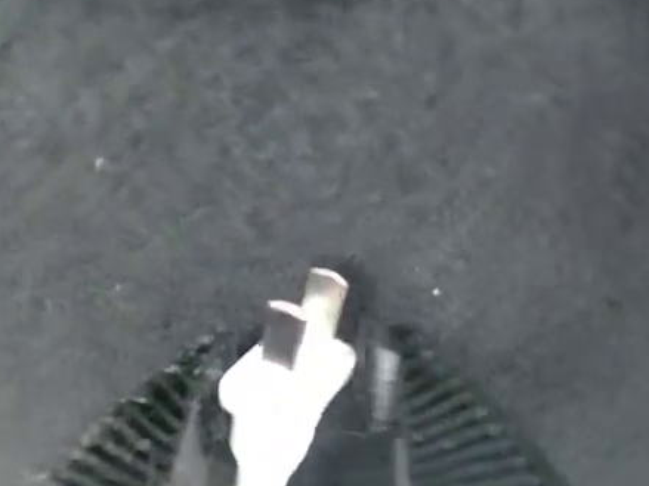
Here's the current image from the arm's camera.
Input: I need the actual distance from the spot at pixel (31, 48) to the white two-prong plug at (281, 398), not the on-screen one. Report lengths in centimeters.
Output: 6.7 centimeters.
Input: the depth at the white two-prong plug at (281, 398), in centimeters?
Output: 11.2 centimeters.
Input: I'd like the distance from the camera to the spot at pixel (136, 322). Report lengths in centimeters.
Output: 11.8 centimeters.
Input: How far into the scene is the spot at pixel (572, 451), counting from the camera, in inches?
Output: 5.3 inches.
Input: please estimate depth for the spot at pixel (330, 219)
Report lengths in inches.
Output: 4.5 inches.
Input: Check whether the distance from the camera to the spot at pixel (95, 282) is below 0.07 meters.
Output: No.
